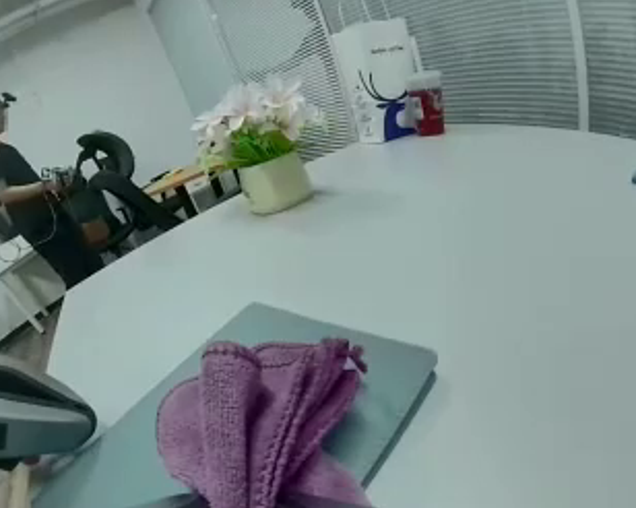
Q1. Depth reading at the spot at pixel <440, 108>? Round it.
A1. Close to 0.74 m.

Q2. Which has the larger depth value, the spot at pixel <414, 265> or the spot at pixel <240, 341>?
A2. I'd go with the spot at pixel <414, 265>.

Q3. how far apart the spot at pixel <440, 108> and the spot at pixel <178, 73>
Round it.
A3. Roughly 3.50 m.

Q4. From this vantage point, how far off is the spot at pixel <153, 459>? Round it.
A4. Looks like 0.13 m.

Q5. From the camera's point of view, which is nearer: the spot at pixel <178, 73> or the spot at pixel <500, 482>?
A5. The spot at pixel <500, 482> is the nearer one.

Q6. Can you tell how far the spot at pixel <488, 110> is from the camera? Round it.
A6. It's roughly 1.22 m from the lens.

